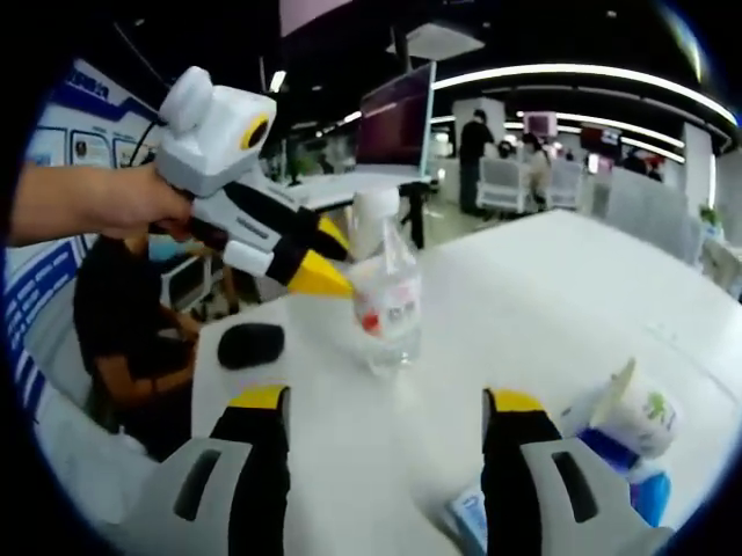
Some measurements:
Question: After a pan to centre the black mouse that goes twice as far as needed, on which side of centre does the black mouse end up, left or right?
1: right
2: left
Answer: 1

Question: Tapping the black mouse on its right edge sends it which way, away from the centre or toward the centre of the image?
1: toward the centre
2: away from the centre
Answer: 2

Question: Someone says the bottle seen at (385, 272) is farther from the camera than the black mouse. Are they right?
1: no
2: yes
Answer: 1

